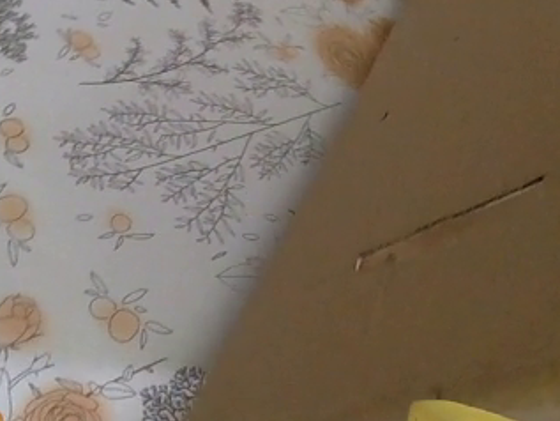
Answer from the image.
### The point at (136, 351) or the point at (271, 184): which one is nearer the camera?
The point at (136, 351).

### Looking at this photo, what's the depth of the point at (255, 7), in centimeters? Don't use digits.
Thirty-seven centimetres.

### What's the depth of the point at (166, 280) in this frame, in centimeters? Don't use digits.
Twenty-seven centimetres.

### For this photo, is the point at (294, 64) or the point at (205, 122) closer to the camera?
The point at (205, 122).

